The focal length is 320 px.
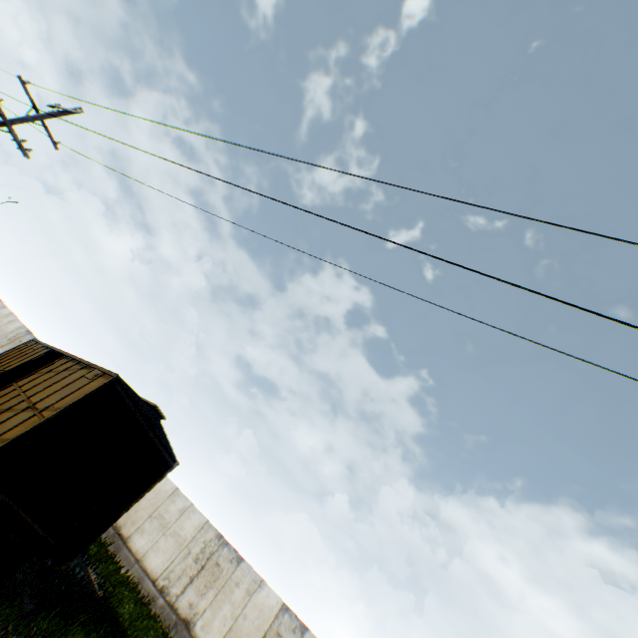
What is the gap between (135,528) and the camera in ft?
49.8

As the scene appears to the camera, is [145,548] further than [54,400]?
Yes

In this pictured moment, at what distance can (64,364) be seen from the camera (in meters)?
10.7

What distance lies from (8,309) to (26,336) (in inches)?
180

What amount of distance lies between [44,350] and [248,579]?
13.2 meters

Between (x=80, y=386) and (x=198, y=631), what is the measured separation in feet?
37.9

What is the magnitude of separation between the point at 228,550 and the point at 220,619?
2290 mm

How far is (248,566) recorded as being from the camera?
46.4ft

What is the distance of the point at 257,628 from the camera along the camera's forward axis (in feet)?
41.8

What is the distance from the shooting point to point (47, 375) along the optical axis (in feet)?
33.6

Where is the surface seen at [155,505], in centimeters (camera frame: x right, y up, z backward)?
(-815, -929, -1586)

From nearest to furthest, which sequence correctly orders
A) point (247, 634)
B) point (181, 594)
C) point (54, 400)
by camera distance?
1. point (54, 400)
2. point (247, 634)
3. point (181, 594)

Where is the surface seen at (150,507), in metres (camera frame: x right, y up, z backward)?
(-8.37, -9.35, -15.80)

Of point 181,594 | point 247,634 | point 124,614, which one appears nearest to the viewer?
point 124,614

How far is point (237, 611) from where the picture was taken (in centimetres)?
1308

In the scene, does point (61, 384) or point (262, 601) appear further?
point (262, 601)

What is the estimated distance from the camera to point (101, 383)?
814 centimetres

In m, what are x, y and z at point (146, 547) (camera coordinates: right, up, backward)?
(-7.93, -10.49, -14.63)

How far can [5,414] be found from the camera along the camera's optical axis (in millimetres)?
8312

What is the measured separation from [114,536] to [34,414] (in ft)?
36.5

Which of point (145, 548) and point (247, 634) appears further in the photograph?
point (145, 548)

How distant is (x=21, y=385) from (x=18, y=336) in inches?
756

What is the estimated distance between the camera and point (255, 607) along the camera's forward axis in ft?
43.2
